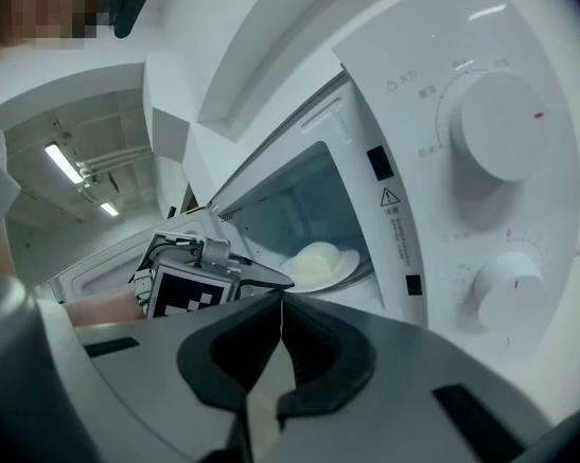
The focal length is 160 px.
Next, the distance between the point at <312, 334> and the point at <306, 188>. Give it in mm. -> 430
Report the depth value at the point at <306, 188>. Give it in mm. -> 465
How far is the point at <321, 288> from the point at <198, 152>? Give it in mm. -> 759
